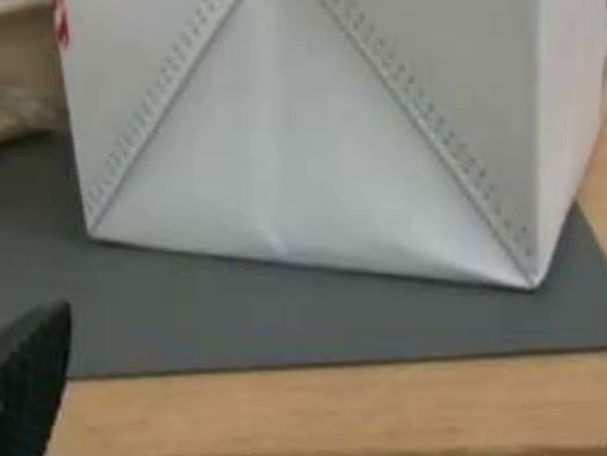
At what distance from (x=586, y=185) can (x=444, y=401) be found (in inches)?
5.50

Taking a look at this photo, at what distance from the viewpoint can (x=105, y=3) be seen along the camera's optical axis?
28.4 cm

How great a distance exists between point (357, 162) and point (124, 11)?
0.101 metres

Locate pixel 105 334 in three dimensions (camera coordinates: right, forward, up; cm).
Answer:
(-6.1, 23.0, -2.5)

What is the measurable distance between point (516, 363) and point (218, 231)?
127mm

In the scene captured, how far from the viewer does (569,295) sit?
21.6cm

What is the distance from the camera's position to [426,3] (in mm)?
225

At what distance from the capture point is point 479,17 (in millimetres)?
217

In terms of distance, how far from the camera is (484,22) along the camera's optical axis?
0.217 m

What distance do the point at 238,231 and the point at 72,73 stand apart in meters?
0.086

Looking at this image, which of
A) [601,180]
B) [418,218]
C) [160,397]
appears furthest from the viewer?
[601,180]

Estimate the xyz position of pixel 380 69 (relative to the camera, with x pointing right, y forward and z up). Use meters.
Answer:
(0.025, 0.238, 0.037)

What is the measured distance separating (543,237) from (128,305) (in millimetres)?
136

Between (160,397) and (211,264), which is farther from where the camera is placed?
(211,264)

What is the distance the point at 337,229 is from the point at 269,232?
2.8 centimetres

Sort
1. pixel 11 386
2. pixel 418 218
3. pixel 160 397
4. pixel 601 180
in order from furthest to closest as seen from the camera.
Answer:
pixel 601 180, pixel 418 218, pixel 160 397, pixel 11 386

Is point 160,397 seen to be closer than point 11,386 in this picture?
No

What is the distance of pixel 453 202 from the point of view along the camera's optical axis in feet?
0.760

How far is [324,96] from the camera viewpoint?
25.1 centimetres

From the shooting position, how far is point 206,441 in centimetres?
17.3

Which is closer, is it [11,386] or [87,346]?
[11,386]

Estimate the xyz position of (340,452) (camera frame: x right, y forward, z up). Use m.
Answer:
(0.008, 0.163, -0.038)

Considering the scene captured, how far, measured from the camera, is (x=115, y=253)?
0.967 feet
